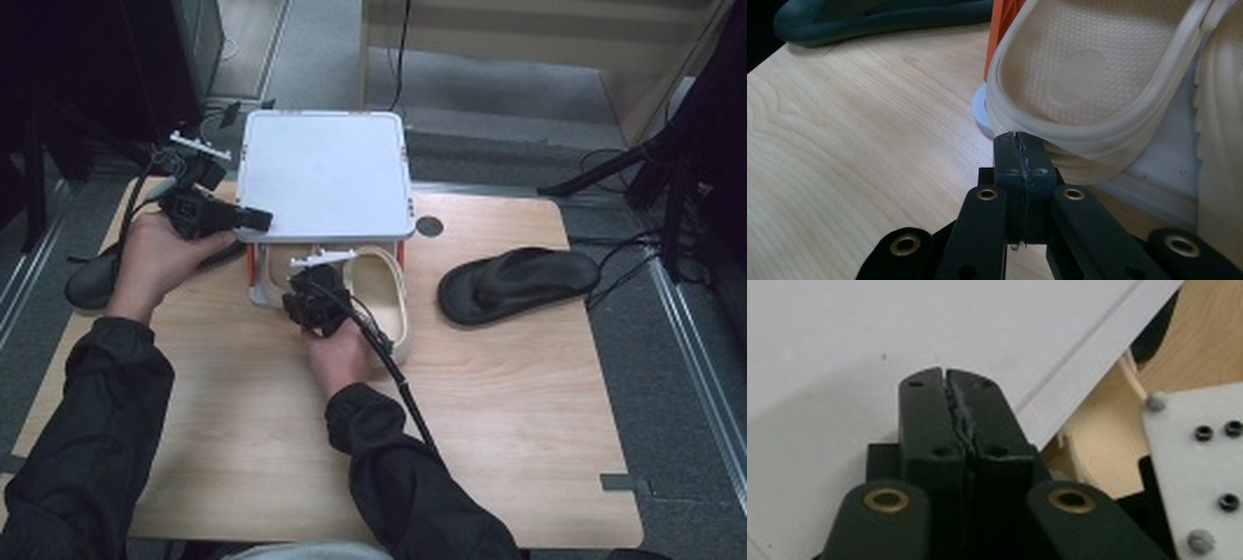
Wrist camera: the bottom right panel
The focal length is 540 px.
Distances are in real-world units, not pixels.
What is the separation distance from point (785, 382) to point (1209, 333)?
1.435 ft

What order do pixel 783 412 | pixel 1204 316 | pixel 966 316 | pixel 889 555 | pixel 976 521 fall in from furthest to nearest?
pixel 1204 316, pixel 966 316, pixel 783 412, pixel 976 521, pixel 889 555

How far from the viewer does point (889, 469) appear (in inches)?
3.42

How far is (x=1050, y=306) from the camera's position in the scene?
0.485 ft

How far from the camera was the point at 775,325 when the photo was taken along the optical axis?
0.357 ft

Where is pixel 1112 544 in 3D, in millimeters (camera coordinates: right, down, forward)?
(13, 14, 67)

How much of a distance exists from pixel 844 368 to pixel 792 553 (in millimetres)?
41

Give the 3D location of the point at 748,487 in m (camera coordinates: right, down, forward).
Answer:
(-0.045, 0.012, 0.093)

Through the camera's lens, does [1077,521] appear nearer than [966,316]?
Yes

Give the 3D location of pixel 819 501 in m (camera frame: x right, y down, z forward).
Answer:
(-0.033, 0.016, 0.098)

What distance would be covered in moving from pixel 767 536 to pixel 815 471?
0.01 m

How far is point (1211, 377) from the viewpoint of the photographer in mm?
456

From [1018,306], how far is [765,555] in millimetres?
89

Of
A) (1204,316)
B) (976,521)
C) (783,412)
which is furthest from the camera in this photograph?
(1204,316)

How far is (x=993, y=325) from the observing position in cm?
13.6

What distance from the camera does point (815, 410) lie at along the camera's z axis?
10.5 centimetres

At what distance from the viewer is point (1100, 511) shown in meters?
0.07

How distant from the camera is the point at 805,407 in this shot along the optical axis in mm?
105

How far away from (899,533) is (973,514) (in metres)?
0.02

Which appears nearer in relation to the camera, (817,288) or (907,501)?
(907,501)

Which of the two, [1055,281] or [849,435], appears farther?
[1055,281]

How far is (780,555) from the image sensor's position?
3.55 inches

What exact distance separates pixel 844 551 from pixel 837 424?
0.166ft
